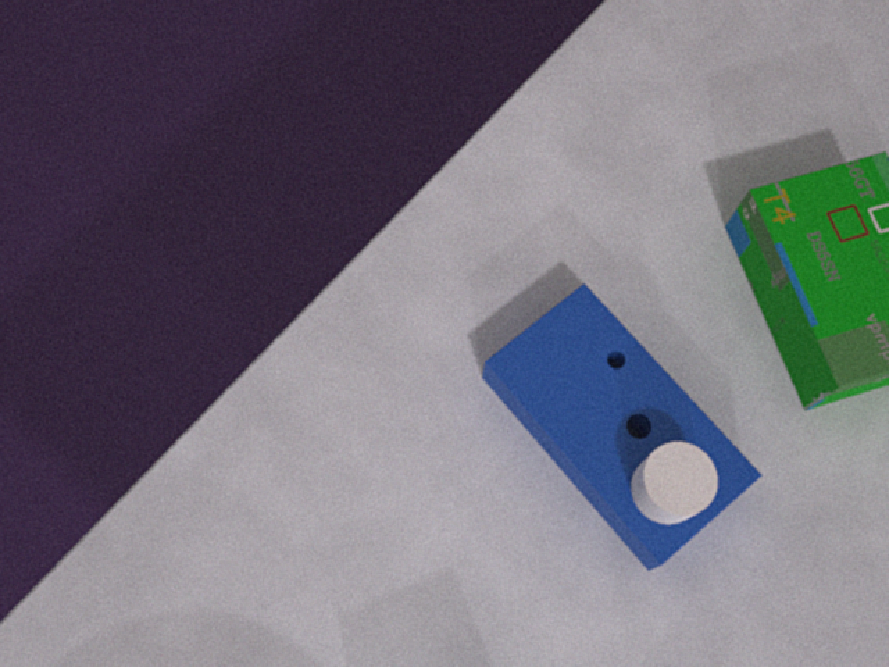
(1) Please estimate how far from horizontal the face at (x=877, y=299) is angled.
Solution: 0 deg.
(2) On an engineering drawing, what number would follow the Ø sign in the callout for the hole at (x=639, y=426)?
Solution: 12 millimetres.
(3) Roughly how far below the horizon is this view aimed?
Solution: 71 deg.
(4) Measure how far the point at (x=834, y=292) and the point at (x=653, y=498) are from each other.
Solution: 140 millimetres.
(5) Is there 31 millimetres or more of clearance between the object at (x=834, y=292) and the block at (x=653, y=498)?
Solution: Yep.
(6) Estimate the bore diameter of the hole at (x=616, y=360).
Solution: 9 millimetres.
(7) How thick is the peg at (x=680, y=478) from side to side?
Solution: 32 millimetres.
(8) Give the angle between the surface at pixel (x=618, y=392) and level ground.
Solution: 0 deg.
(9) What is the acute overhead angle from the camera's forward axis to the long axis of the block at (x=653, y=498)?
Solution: 41 deg.
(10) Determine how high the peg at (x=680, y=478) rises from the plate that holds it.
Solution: 28 millimetres.
